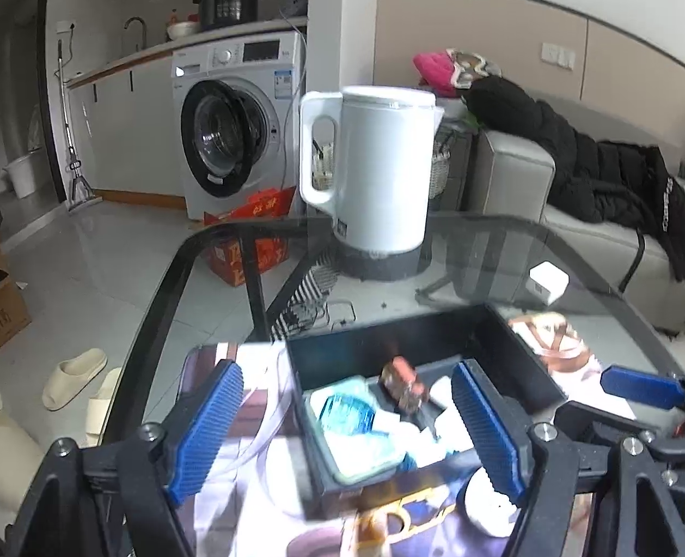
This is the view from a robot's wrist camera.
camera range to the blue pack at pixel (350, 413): 23 centimetres
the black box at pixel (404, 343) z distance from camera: 27 centimetres
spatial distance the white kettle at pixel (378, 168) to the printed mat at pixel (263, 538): 42 centimetres
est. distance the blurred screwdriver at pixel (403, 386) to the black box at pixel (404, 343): 4 centimetres
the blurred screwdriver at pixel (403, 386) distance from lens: 26 centimetres
